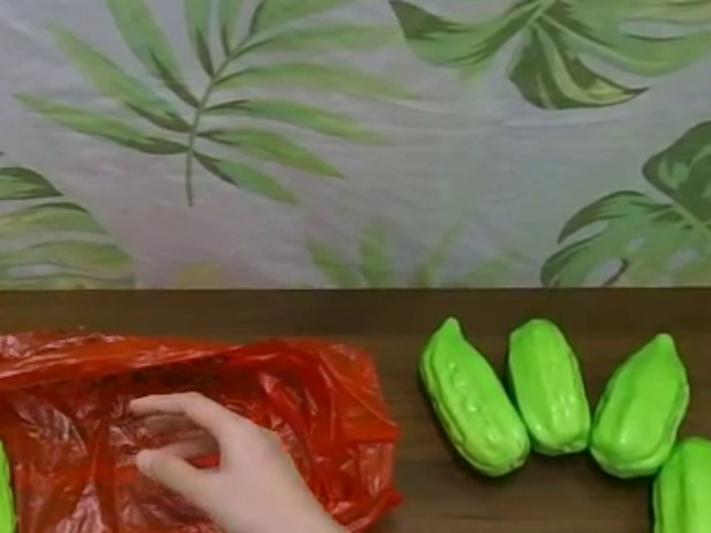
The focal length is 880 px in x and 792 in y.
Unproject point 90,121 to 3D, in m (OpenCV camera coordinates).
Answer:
(-0.167, -0.102, 0.541)

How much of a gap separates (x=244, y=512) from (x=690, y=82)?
403 millimetres

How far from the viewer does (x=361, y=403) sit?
54.2 centimetres

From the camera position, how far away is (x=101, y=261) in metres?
0.649

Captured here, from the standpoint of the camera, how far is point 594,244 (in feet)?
2.338

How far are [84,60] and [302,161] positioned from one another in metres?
0.160

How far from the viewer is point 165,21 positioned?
1.612 ft

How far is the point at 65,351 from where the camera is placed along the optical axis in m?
0.563

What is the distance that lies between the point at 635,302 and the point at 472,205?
0.197 metres

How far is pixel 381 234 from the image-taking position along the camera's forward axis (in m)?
0.662

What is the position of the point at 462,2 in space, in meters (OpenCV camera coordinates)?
(0.056, -0.159, 0.501)

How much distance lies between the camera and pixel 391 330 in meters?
0.696

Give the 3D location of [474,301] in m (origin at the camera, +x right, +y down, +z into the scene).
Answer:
(0.095, 0.033, 0.752)

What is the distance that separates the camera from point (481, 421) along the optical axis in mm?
585

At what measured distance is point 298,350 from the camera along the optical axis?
588mm

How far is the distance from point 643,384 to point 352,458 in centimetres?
22.1
